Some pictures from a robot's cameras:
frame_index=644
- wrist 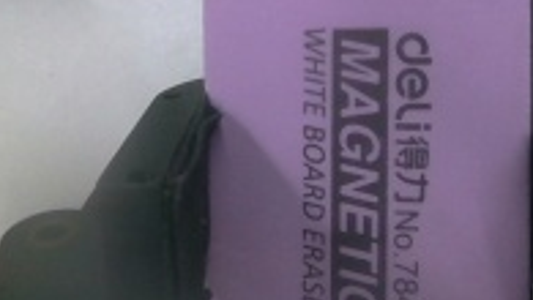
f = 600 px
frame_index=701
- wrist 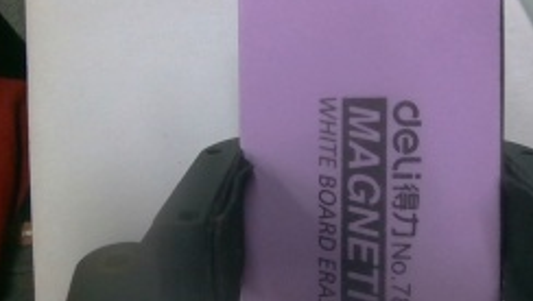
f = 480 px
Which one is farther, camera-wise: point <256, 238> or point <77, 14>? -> point <77, 14>
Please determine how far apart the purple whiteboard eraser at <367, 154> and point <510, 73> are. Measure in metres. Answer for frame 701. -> 0.10
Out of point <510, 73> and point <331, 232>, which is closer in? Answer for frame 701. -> point <331, 232>
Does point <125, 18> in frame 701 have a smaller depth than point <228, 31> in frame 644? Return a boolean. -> False
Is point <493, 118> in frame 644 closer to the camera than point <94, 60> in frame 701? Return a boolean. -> True
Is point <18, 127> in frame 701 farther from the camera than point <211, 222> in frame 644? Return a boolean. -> True
